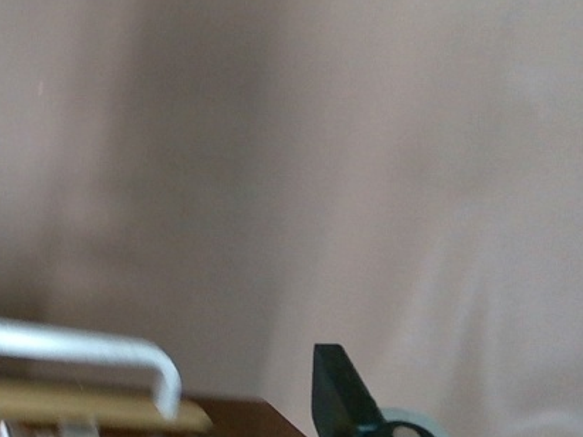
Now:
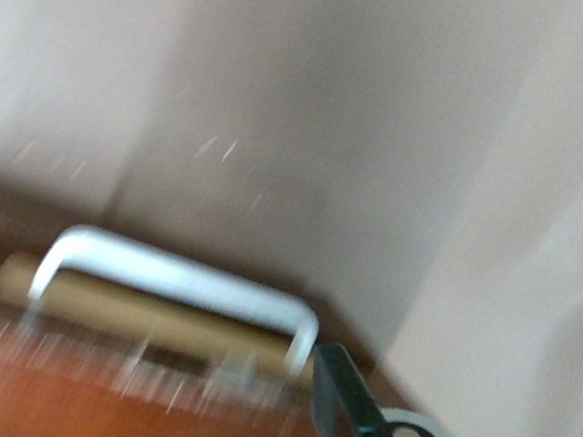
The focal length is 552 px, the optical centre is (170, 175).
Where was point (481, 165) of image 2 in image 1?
[315, 285]
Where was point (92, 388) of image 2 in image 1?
out of view
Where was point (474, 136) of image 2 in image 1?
[302, 259]
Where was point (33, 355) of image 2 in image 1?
out of view
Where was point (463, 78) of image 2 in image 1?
[278, 204]
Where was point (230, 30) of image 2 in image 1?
[20, 201]
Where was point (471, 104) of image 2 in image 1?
[292, 228]
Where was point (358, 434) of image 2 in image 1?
on the gripper
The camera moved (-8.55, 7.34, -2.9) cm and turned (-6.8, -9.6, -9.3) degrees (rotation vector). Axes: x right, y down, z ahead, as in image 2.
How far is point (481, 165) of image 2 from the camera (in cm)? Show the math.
In image 1: (315, 285)
Lens distortion: small
With the camera's turn undone = (315, 285) rotated by (6.8, 9.6, 9.3) degrees = (399, 253)
Shift in y = 253 − 165 = 88 px
Pixels from centre = 253 − 175 = 78 px
Depth = (focal length × move down − pixels from centre × move ahead) ÷ shift = (552 × 7.34 − 78 × (-2.9)) ÷ 88 = (4051.68 − (-226.2)) ÷ 88 = 4277.88 ÷ 88 = 48.6 cm
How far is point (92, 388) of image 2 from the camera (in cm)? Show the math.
In image 1: out of view, so can't triangulate
Depth ≈ 25.3 cm
